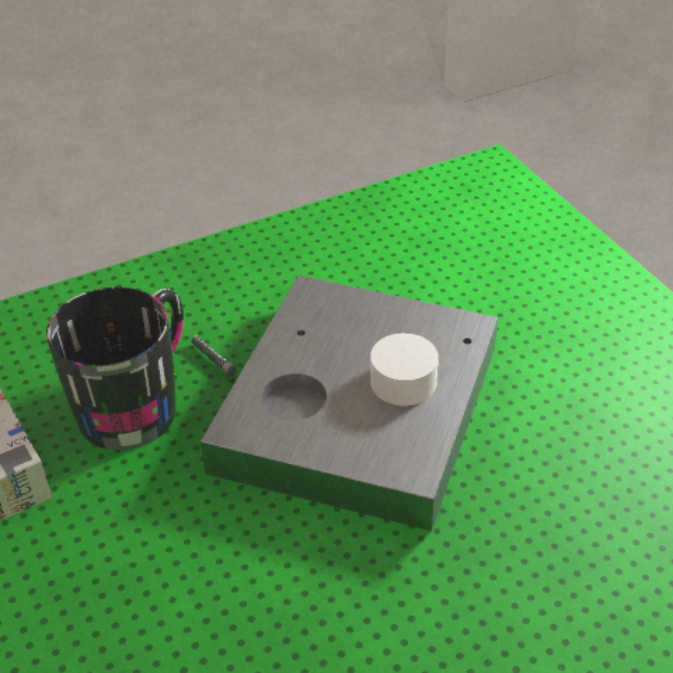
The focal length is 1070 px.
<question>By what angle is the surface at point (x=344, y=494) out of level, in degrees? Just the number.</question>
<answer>90</answer>
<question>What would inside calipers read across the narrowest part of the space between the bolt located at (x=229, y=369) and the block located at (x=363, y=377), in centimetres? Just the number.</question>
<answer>1.9</answer>
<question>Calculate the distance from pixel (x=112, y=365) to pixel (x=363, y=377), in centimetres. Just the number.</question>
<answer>18.9</answer>
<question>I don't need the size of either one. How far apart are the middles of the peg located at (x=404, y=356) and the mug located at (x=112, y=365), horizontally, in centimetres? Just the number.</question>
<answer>21.7</answer>
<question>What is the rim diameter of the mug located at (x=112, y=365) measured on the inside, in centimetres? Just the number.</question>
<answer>8.3</answer>
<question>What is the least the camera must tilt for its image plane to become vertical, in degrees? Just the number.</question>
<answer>43</answer>
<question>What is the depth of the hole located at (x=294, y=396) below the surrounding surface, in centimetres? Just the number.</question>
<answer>1.4</answer>
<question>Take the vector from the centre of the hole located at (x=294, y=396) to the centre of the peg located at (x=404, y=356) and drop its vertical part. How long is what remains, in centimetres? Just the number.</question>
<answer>8.5</answer>
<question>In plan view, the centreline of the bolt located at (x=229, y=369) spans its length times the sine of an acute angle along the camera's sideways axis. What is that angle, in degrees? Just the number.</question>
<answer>39</answer>
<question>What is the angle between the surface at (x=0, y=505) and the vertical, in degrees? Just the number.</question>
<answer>0</answer>
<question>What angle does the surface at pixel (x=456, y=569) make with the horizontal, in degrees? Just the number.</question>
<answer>0</answer>
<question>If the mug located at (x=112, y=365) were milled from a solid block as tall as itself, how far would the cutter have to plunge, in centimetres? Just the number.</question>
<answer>8.7</answer>
